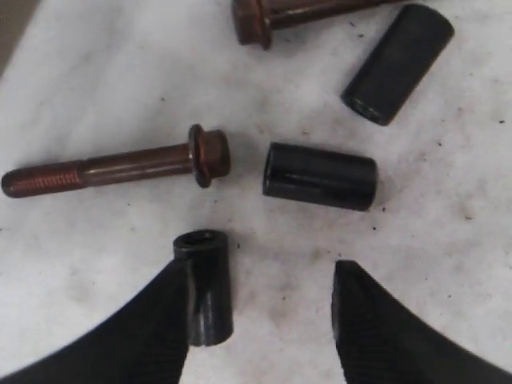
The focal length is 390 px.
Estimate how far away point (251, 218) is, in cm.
13.9
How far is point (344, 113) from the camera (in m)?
0.133
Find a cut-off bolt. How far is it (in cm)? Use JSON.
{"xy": [304, 12], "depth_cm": 11.9}
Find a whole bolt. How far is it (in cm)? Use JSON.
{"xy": [121, 167], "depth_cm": 12.7}
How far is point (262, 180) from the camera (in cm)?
13.7
